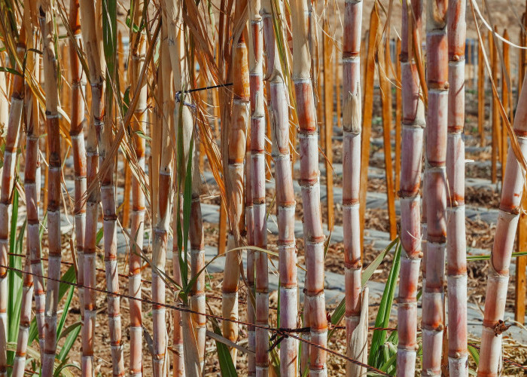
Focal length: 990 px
- What's the depth to the green grass blade at (385, 311) (meters)? Use a full sentence.
- The distance from the camera to the green grass blade at (385, 311) is 2.09 m.
